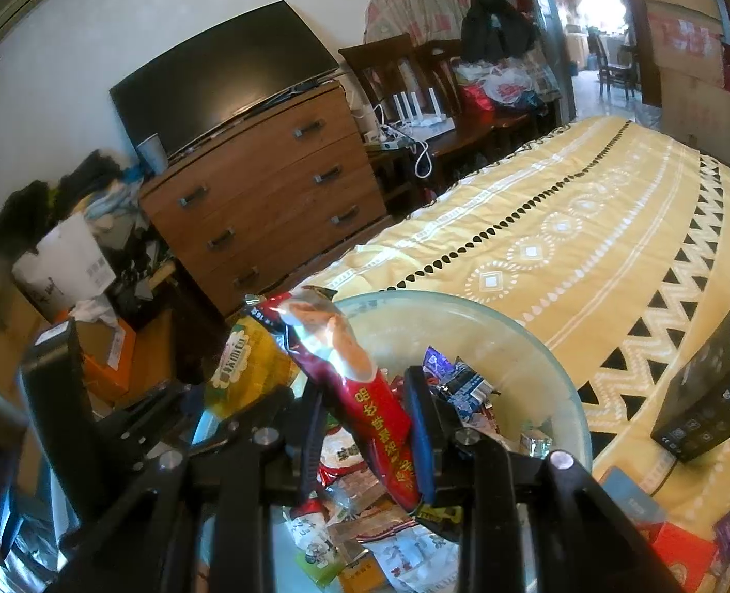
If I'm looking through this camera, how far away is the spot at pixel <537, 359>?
Approx. 25.0 centimeters.

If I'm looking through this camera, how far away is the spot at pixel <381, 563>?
Approx. 17.4 centimeters.

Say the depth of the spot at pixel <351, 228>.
Approx. 121.8 centimeters.

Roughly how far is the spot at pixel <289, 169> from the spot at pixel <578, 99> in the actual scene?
Approx. 337.8 centimeters.

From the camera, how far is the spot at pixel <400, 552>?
Approx. 17.3 centimeters.

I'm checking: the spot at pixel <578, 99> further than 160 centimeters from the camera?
Yes.

